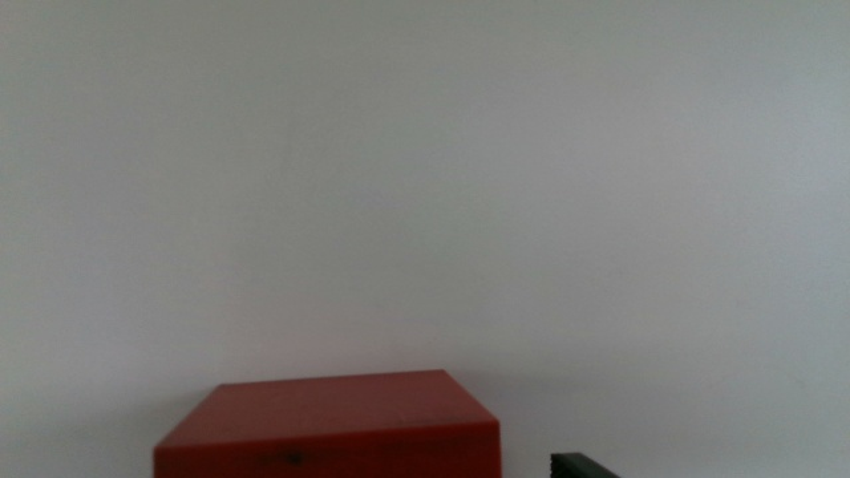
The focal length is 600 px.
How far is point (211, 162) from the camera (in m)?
0.132
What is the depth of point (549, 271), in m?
0.132
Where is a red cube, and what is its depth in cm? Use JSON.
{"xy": [381, 425], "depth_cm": 10.4}
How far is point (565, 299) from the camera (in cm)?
13.2
